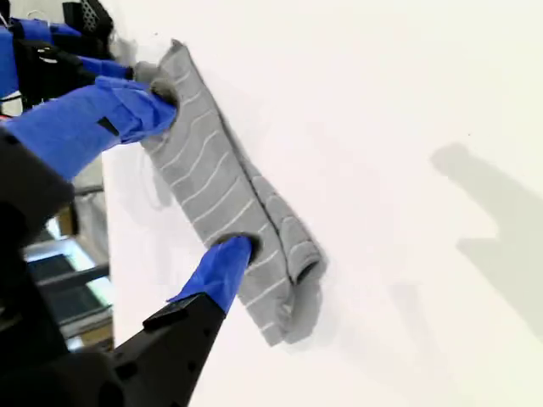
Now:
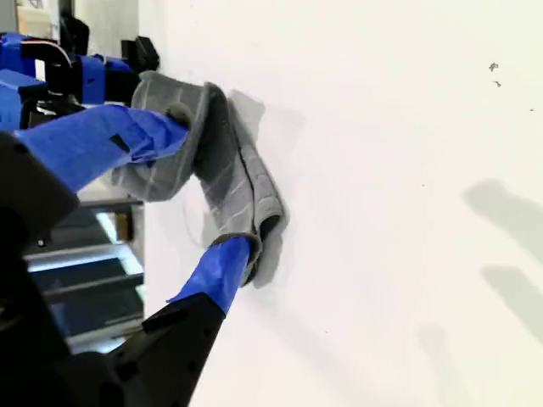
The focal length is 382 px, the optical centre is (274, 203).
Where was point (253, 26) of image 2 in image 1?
out of view
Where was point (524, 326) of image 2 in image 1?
out of view
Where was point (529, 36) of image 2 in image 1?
out of view
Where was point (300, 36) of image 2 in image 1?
out of view
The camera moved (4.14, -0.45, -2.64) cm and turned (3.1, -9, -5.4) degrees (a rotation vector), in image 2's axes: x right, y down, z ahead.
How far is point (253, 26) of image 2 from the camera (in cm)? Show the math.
Same point in image 1: out of view, so can't triangulate
Estimated depth: about 35.6 cm
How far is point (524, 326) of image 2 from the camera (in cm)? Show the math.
Same point in image 1: out of view, so can't triangulate
Estimated depth: about 18.5 cm
